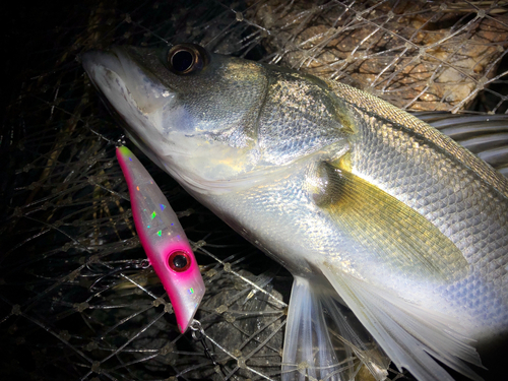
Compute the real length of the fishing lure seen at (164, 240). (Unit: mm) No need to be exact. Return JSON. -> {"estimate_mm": 90}
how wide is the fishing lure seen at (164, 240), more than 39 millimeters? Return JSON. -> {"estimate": false}
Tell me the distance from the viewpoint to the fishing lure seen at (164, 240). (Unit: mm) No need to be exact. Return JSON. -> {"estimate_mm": 213}
